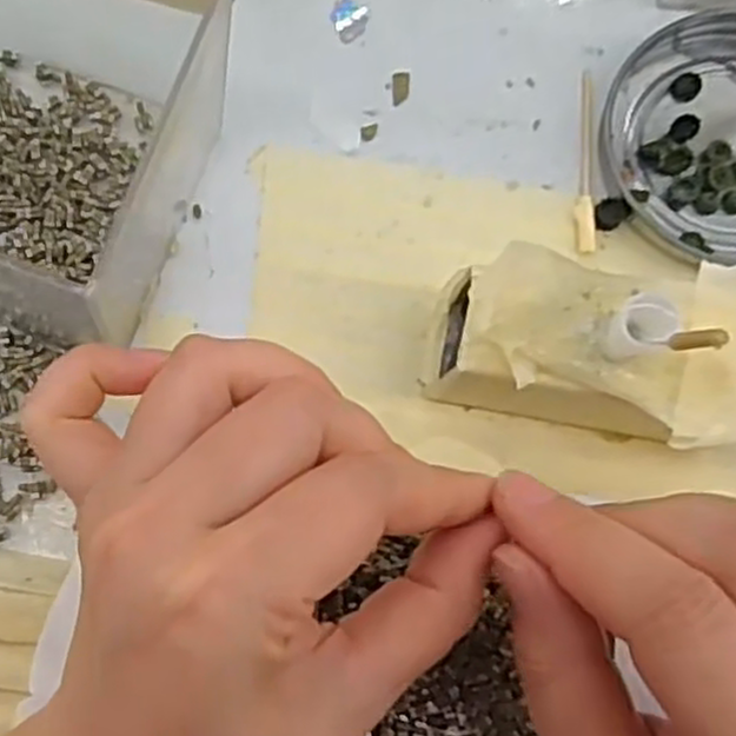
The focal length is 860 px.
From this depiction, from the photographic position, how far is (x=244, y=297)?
0.872 ft

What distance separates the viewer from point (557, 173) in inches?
11.50

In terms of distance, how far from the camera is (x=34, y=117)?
0.263 metres

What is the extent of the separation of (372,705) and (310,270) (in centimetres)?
13.5

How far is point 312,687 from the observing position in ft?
0.573

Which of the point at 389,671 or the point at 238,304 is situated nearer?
the point at 389,671

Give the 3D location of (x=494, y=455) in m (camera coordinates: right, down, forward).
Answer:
(0.034, 0.026, 0.265)

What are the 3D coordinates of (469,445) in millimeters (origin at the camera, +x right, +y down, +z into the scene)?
(27, 24, 265)

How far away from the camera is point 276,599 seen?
15.5cm

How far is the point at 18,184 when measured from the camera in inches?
9.95

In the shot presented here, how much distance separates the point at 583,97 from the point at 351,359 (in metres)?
0.110

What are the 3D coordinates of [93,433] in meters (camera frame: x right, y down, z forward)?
(-0.063, 0.015, 0.189)

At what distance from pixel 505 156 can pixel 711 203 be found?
0.202 feet

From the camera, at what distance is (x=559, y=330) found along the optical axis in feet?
0.791

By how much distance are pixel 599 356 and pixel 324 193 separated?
0.312ft

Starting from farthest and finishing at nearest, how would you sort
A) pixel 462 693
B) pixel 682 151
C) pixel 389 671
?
1. pixel 682 151
2. pixel 462 693
3. pixel 389 671

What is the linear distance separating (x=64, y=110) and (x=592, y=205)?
0.162 meters

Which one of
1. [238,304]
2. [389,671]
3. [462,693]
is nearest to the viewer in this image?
[389,671]

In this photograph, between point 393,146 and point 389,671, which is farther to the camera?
point 393,146

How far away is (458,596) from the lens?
19.3 centimetres

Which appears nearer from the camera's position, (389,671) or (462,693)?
(389,671)

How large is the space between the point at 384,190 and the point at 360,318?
41 mm

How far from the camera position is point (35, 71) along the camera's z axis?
268mm
